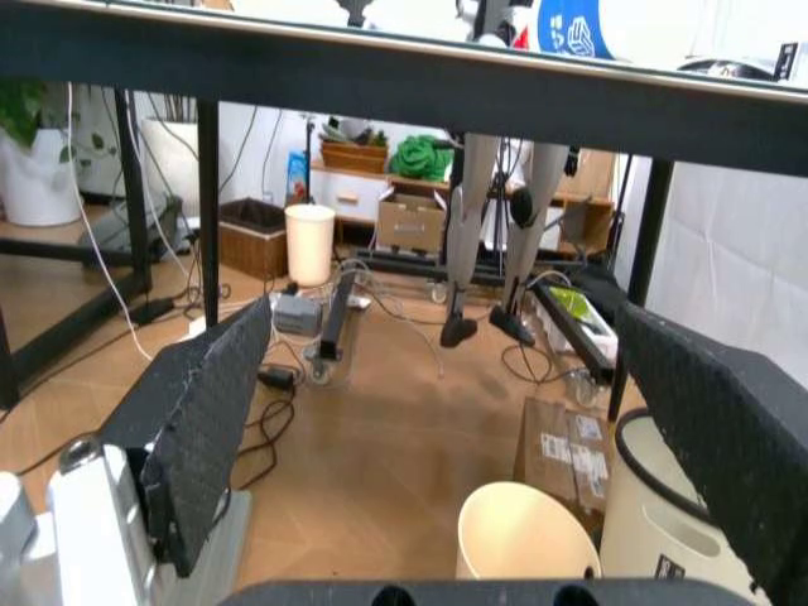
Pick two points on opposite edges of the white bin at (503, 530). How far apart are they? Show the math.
Actual size: about 21.5 cm
Opposite edges: (458, 531), (583, 529)
Size in pixels = sqrt((583 - 458)^2 + (531 - 529)^2) = 125 px
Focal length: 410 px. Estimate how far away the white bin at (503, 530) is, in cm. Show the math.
Depth = focal length * actual size / size in pixels = 410 * 21.5 / 125 = 70.5 cm
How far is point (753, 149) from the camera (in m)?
0.312
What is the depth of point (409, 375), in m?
1.545
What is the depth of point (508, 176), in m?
2.443
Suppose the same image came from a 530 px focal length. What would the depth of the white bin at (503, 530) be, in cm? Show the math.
Depth = focal length * actual size / size in pixels = 530 * 21.5 / 125 = 91.2 cm
